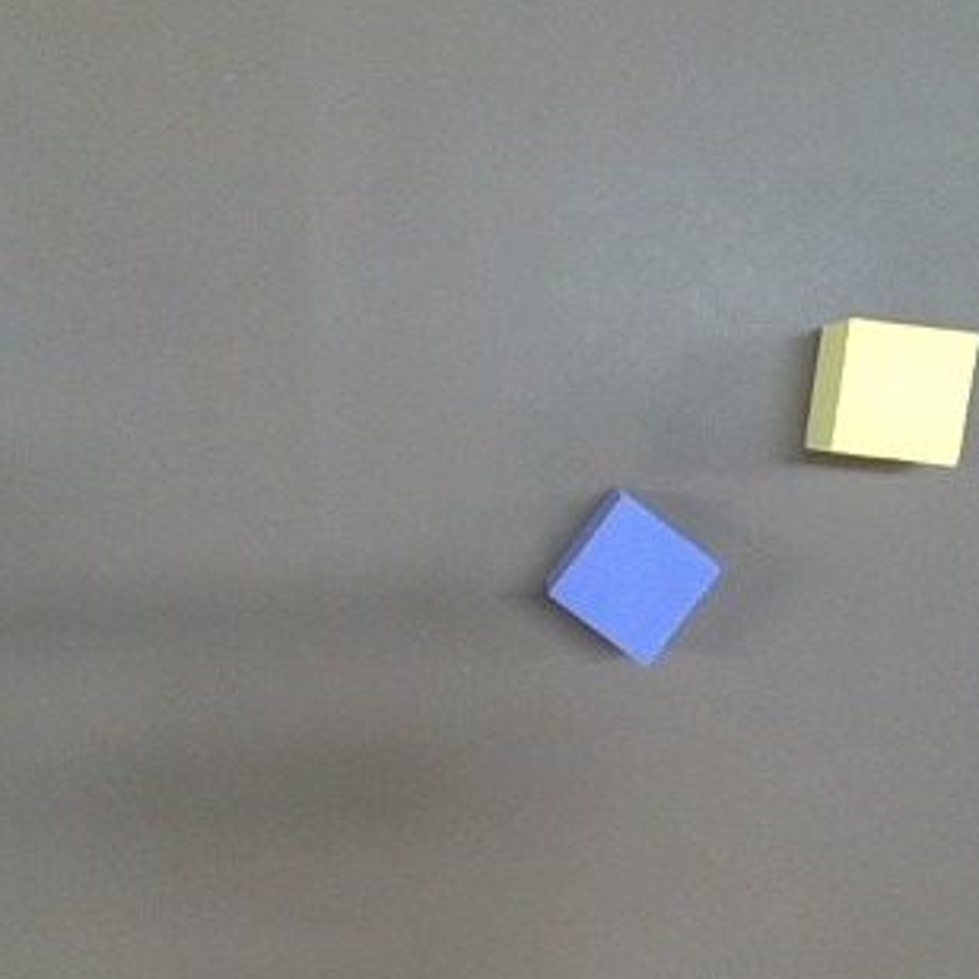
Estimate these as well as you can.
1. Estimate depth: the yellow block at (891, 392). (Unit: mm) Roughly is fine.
567
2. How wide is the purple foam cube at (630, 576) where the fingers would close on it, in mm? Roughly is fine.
62
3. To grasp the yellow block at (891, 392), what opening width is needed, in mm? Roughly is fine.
73
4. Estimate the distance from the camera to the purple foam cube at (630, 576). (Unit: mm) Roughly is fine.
586
